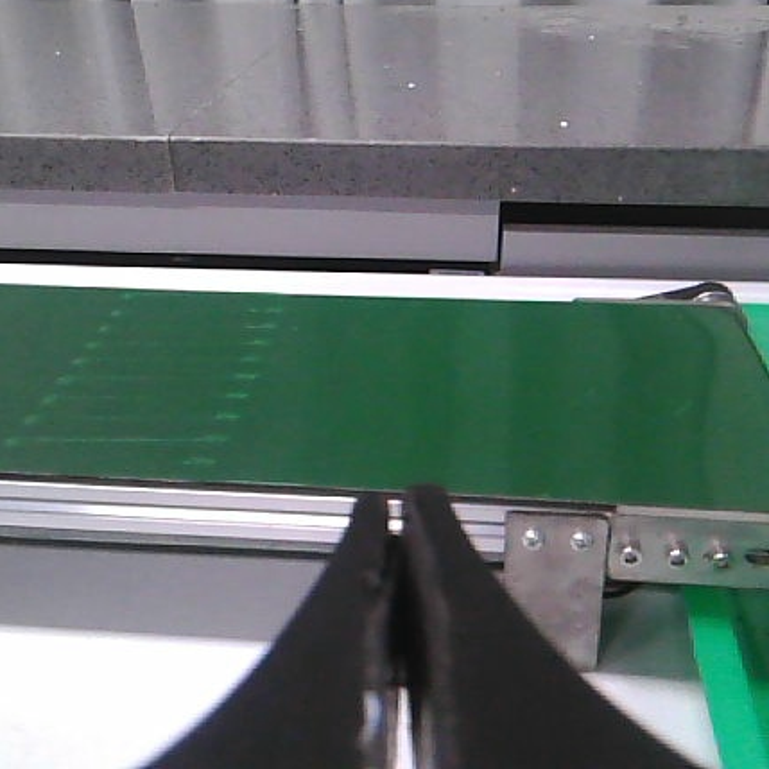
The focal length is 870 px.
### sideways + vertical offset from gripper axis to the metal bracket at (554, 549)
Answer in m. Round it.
Right: 0.05 m, then down: 0.10 m

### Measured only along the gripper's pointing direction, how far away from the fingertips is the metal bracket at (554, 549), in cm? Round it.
15 cm

